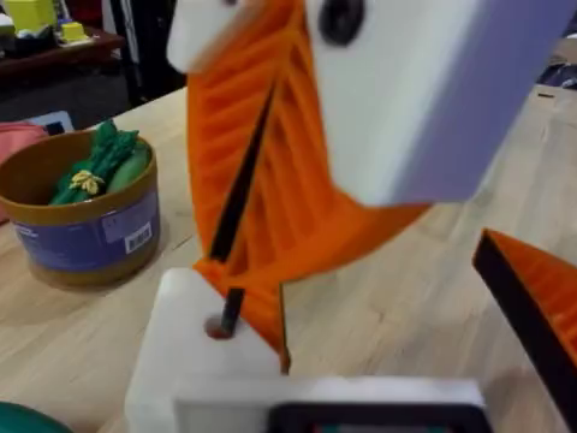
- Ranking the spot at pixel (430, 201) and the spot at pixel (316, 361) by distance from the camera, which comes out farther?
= spot at pixel (316, 361)
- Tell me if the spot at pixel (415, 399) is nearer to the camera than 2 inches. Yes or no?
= No.
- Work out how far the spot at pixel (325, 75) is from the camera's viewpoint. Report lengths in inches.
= 4
